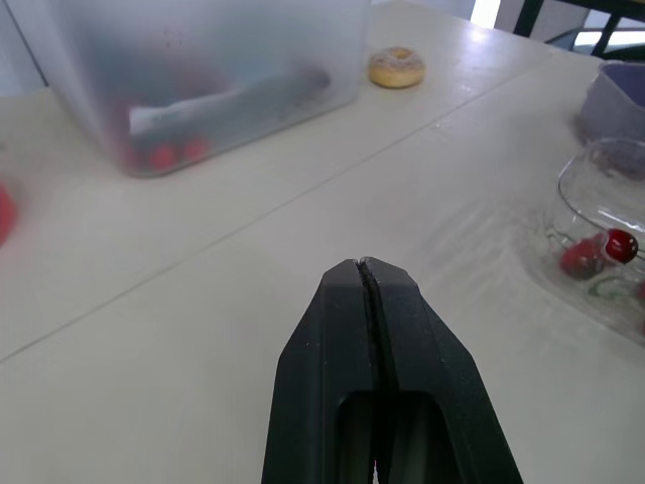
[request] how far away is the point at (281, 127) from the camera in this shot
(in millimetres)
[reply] 464 millimetres or so.
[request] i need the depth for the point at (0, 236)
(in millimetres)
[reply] Estimated at 315 millimetres.
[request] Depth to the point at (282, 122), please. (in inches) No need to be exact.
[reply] Roughly 18 inches.
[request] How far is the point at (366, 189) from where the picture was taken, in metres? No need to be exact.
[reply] It's roughly 0.40 metres from the lens.
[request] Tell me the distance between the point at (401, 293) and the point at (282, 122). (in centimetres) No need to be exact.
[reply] ~42 centimetres
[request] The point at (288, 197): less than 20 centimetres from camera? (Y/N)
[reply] N
